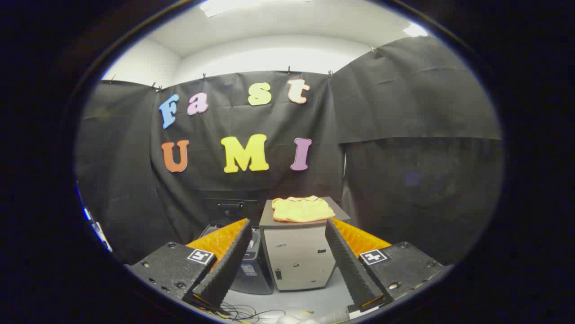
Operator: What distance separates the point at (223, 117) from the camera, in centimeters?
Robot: 98.7
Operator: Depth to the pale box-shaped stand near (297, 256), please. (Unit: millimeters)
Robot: 588
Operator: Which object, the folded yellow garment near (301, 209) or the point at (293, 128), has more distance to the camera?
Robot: point at (293, 128)
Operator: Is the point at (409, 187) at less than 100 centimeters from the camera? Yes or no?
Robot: yes
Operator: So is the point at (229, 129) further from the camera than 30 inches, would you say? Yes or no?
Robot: yes
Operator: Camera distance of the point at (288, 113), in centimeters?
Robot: 107.3
